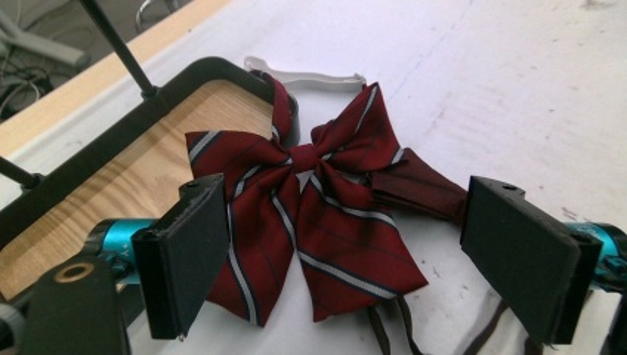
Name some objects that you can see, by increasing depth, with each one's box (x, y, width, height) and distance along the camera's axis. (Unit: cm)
- dark red striped bow tie: [186, 75, 278, 250], 19.1 cm
- wooden tray: [0, 80, 272, 219], 21.5 cm
- white plastic strip: [244, 56, 123, 36], 26.1 cm

